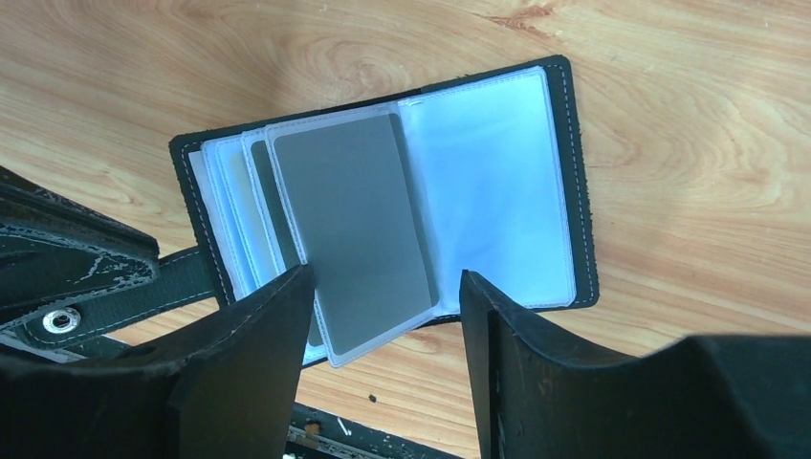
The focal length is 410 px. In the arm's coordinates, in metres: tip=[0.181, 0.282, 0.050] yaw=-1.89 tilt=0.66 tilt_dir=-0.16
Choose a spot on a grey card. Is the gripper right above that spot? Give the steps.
Grey card: at (354, 239)
Spot straight below the gripper: (390, 265)
Gap right in the image: about -0.013 m
Gap up in the image: about 0.013 m
Image right, in the arm's axes = (cos(yaw), sin(yaw)) = (cos(-1.89), sin(-1.89)) = (-0.314, -0.949)
Image up, in the arm's axes = (-sin(yaw), cos(yaw)) = (0.949, -0.314)
Move = gap right * image right + gap up * image up = -0.013 * (-0.314, -0.949) + 0.013 * (0.949, -0.314) = (0.016, 0.008) m
Target = tip + move = (0.181, 0.282) + (0.016, 0.008) = (0.197, 0.290) m
Length of the move = sqrt(0.016^2 + 0.008^2) = 0.018 m
Lined up (within 0.02 m)? 0.018 < 0.02, so yes
